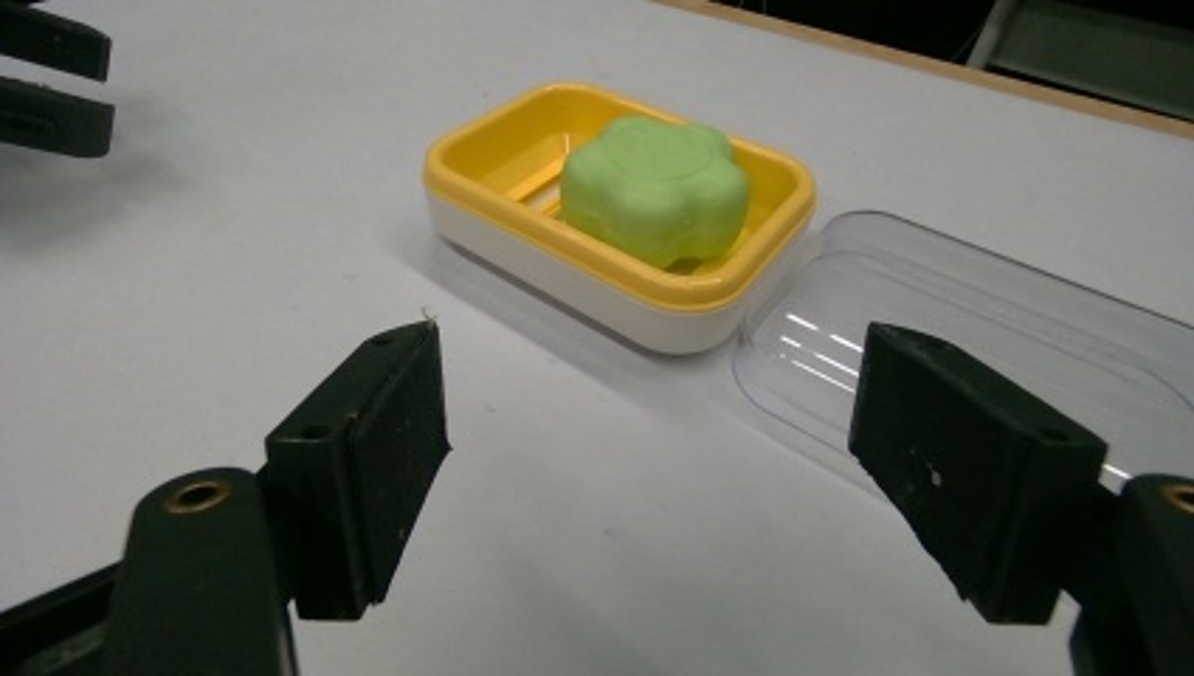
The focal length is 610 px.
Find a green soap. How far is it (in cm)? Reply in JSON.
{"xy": [651, 184], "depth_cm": 19.7}
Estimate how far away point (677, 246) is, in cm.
20.3
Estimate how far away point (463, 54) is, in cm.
37.2
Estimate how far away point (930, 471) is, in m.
0.080
